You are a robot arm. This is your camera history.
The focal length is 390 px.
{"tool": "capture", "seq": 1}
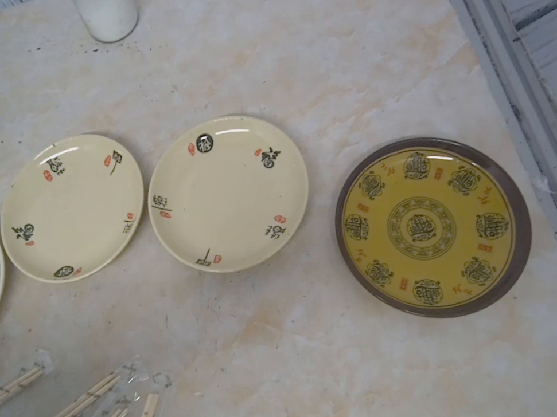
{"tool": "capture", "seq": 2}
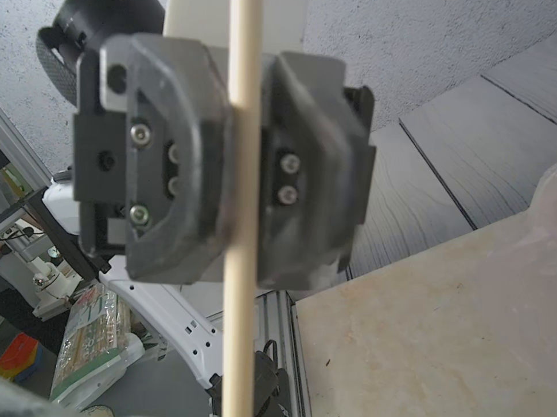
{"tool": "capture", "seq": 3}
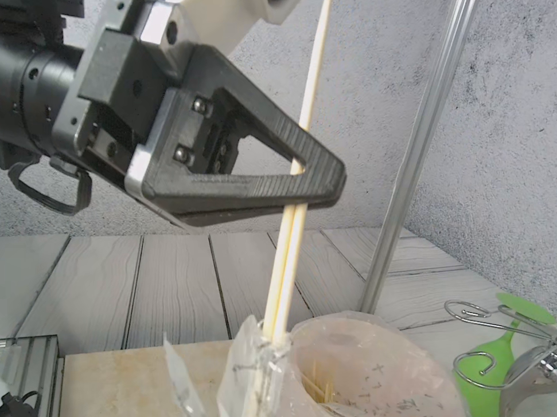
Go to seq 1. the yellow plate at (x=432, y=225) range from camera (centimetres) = 33.9
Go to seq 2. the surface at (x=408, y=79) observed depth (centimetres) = 62.7
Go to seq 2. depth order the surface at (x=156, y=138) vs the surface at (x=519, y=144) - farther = surface at (x=519, y=144)
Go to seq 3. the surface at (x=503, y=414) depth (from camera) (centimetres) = 48.3
